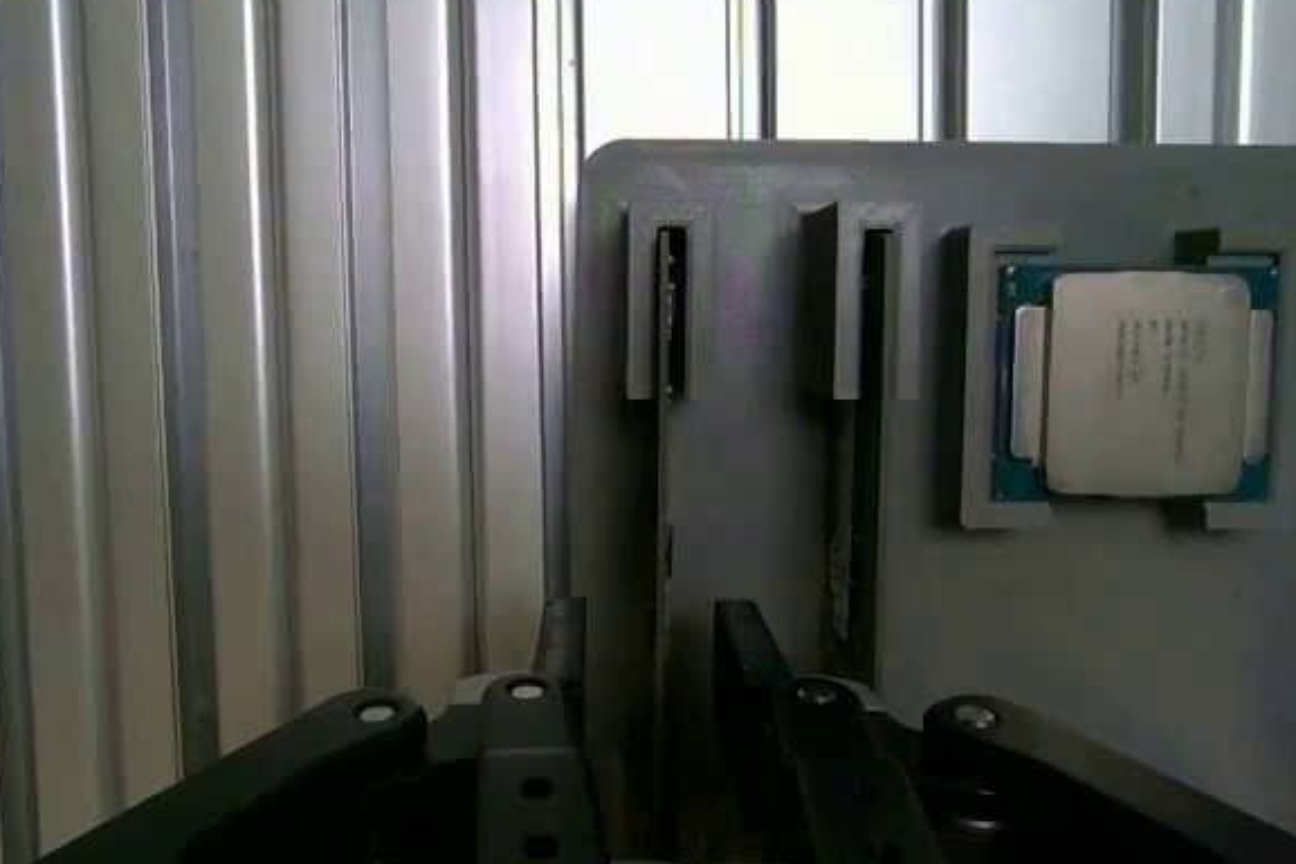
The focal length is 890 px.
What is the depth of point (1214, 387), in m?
0.164
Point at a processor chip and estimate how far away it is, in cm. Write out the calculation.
Position in the image: (1148, 362)
Endpoints: (1147, 272), (1147, 494)
Size in the image = 494 − 272 = 222 px
Real size ≈ 4.2 cm
Depth = focal length × real size ÷ size in the image = 890 × 4.2 ÷ 222 = 16.8 cm
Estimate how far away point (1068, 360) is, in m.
0.164
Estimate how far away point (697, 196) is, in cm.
17.7
